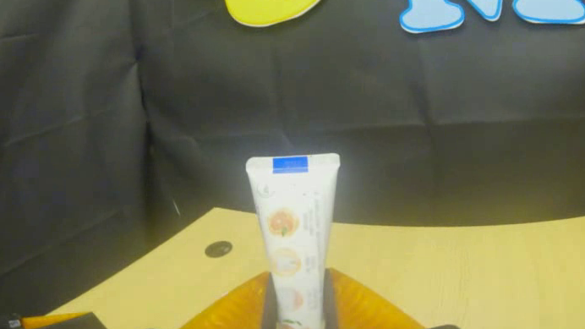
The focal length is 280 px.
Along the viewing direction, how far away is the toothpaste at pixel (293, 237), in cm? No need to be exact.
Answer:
11
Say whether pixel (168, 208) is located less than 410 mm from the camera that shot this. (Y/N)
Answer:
N
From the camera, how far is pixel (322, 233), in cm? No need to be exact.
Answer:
11
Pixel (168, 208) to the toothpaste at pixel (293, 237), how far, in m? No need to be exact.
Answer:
0.92
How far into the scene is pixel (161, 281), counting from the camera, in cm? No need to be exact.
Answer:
40
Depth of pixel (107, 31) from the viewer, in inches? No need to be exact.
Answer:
26
